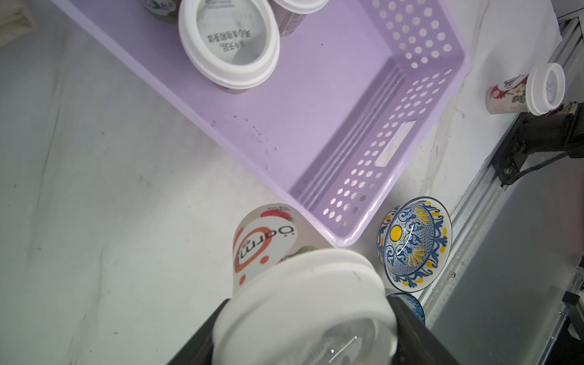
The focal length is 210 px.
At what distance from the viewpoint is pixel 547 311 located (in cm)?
50.0

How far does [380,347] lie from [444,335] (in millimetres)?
452

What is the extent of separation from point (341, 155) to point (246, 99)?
0.441 ft

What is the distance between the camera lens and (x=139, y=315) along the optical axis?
22.7 cm

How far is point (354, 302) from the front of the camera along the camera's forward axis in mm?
63

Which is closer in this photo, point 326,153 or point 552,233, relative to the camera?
point 326,153

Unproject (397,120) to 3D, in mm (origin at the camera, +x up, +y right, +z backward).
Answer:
(73, 134, -264)

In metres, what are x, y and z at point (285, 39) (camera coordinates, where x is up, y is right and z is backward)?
(0.151, -0.007, -0.243)

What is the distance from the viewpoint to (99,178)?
206 mm

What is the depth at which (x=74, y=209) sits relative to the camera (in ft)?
0.666

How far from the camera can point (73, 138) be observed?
0.198m

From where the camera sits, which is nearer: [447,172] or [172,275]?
[172,275]

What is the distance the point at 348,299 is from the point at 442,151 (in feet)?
1.236

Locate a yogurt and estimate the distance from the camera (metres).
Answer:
(265, 245), 0.089 metres

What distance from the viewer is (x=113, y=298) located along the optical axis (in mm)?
219

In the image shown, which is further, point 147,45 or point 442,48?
point 442,48

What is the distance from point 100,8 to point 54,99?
8.2 cm

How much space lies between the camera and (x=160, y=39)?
0.208 m
